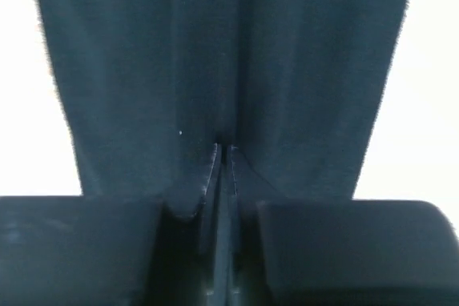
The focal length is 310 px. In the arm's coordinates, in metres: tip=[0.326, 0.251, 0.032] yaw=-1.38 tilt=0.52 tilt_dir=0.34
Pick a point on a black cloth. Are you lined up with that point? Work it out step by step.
Black cloth: pixel (197, 34)
Spot straight below the gripper: (223, 143)
Error right in the image ≈ -0.011 m
Error up in the image ≈ 0.054 m
Image right, in the arm's axes = (cos(yaw), sin(yaw)) = (cos(-1.38), sin(-1.38)) = (0.190, -0.982)
Image up, in the arm's axes = (-sin(yaw), cos(yaw)) = (0.982, 0.190)
Move = error right · image right + error up · image up = -0.011 · (0.190, -0.982) + 0.054 · (0.982, 0.190) = (0.051, 0.021) m
New position = tip + move = (0.326, 0.251) + (0.051, 0.021) = (0.377, 0.272) m
Distance to move = √(0.051² + 0.021²) = 0.055 m
Lined up (within 0.02 m)? 0.055 ≥ 0.02, so no
